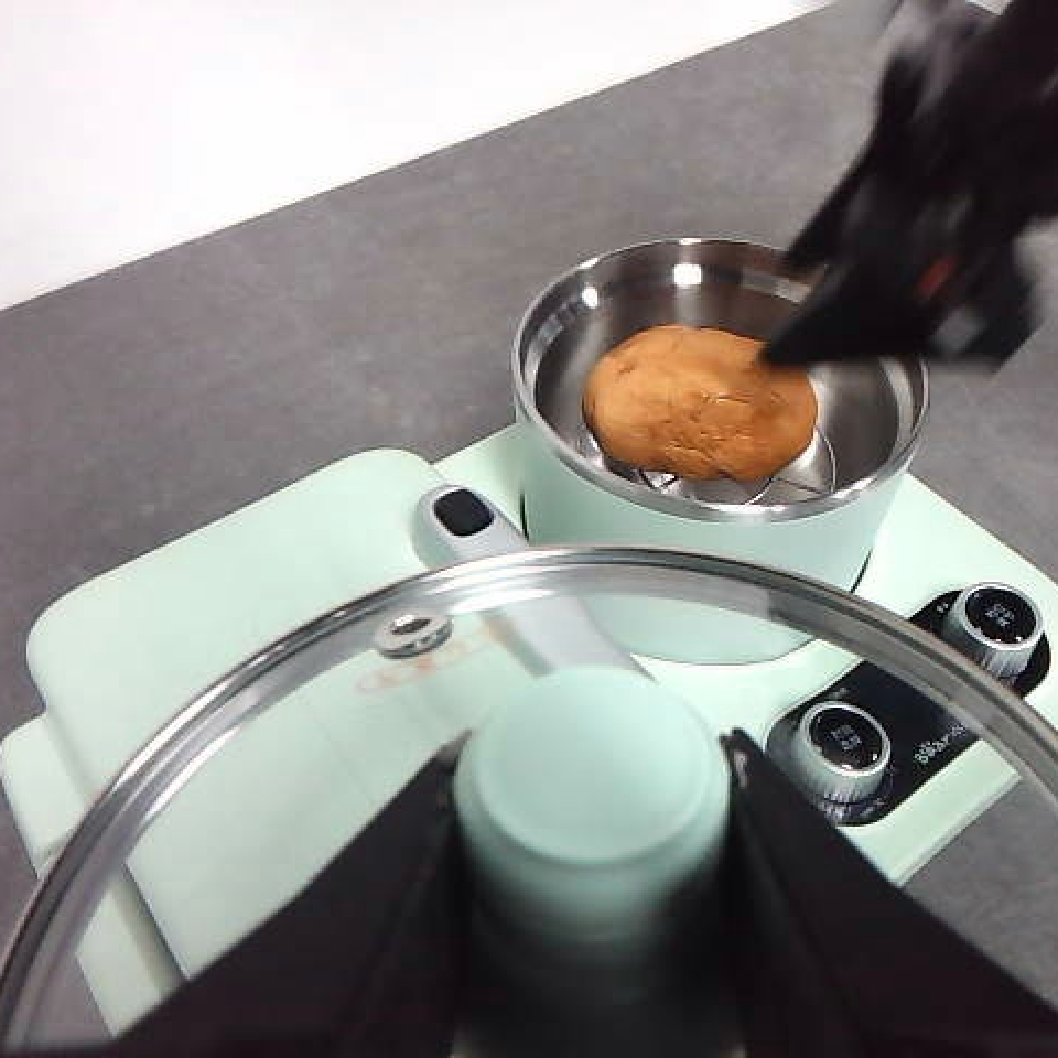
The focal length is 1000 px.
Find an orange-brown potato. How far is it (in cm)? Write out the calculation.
Pixel: (699, 406)
Edges: (588, 391), (816, 414)
Apparent span = sqrt((816 - 588)^2 + (414 - 391)^2) = 229 px
True span ≈ 8.8 cm
Distance from the camera = focal length * true span / apparent span = 1000 * 8.8 / 229 = 38.4 cm
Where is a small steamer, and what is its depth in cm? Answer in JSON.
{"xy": [710, 578], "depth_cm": 18.8}
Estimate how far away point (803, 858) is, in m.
0.089
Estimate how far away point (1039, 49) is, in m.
0.294
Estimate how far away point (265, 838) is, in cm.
31.0
